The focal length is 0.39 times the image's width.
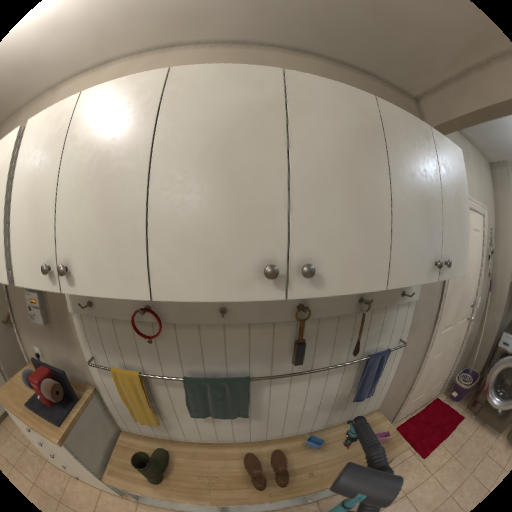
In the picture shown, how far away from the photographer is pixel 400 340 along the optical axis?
2.966ft

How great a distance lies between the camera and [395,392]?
1020 mm

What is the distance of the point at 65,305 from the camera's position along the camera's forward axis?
2.139 ft

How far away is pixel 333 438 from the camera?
2.755 ft

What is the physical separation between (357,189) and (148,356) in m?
0.988

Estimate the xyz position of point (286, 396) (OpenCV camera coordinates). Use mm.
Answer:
(155, 715, 843)

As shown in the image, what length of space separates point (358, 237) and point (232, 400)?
2.657 ft

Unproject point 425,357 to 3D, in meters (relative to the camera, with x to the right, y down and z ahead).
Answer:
(1.278, 0.765, 0.993)

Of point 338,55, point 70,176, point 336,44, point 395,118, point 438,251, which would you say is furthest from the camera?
point 338,55

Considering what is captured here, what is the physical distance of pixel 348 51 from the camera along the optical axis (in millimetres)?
569

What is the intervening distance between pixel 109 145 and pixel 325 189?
520 mm

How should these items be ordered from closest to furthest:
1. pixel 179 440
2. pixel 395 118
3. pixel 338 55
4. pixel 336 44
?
pixel 395 118
pixel 336 44
pixel 338 55
pixel 179 440

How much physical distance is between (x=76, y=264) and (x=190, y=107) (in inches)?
18.21

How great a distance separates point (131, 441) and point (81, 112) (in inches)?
64.82

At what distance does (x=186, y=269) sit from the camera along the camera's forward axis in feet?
1.303

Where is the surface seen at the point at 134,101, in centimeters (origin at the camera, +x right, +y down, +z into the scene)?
(-29.9, -38.0, 32.6)

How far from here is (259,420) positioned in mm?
848

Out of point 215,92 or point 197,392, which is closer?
point 215,92

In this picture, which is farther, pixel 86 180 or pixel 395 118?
pixel 395 118

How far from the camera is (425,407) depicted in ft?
3.780

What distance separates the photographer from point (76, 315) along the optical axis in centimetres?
65.4

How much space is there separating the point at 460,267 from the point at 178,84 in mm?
1171
